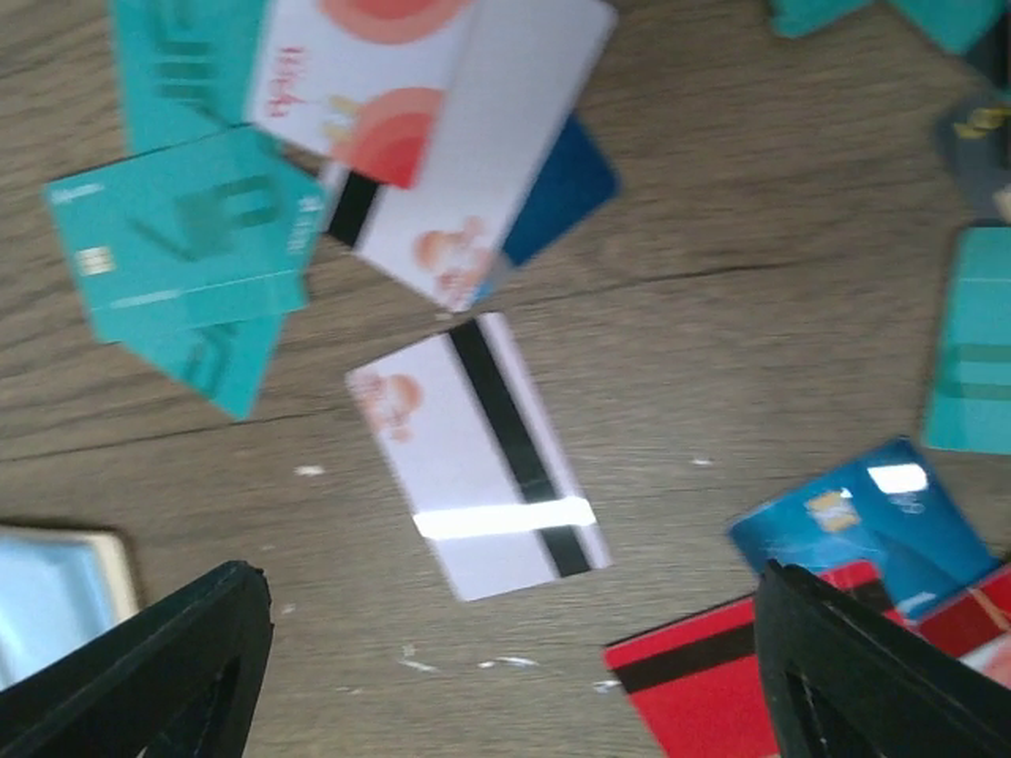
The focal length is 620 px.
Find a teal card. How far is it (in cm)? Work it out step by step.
Pixel: (182, 237)
Opposite edges: (168, 148), (218, 323)
Size in pixels = √((218 − 168)² + (323 − 148)²) = 182 px
Actual size ≈ 5.5 cm
Distance from the camera = focal length × actual size / size in pixels = 620 × 5.5 / 182 = 18.7 cm
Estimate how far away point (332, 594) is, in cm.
22.2
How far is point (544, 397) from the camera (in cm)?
17.9
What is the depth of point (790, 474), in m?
0.167
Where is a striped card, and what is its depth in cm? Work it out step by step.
Pixel: (482, 458)
Opposite edges: (421, 342), (533, 586)
Size in pixels = √((533 − 421)² + (586 − 342)²) = 268 px
Actual size ≈ 8.6 cm
Distance from the camera = focal length × actual size / size in pixels = 620 × 8.6 / 268 = 19.9 cm
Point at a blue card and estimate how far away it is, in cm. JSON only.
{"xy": [853, 514], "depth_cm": 16.5}
